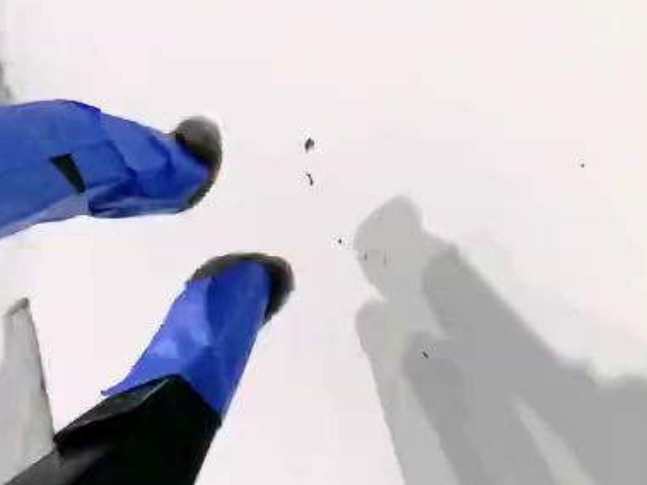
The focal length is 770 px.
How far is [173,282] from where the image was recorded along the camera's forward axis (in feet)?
0.815

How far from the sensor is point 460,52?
0.144 meters

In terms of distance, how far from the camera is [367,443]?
0.508 ft

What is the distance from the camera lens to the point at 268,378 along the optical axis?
190 mm

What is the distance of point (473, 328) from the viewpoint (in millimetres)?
134

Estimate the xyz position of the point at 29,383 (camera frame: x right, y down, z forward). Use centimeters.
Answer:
(-14.6, 7.0, 38.9)

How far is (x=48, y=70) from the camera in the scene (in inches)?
17.41

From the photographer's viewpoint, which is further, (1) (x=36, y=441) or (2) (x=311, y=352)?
(1) (x=36, y=441)

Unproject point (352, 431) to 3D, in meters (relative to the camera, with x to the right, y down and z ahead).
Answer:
(0.006, 0.038, 0.160)

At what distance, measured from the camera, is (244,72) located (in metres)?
0.222

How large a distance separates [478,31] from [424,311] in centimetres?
5.3

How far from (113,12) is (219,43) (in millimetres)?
131

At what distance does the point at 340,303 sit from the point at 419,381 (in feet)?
0.099

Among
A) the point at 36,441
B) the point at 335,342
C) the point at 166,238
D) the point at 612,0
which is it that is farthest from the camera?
the point at 36,441

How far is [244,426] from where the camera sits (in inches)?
7.76

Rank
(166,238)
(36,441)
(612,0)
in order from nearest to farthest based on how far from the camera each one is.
(612,0)
(166,238)
(36,441)

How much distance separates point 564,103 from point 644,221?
0.024m

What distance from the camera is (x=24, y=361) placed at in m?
0.403

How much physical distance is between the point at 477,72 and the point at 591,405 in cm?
6.1

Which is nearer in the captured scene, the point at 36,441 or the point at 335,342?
the point at 335,342

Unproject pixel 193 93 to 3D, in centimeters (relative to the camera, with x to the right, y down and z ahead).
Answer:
(-4.3, -5.0, 25.3)

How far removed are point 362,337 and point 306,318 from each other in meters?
0.023
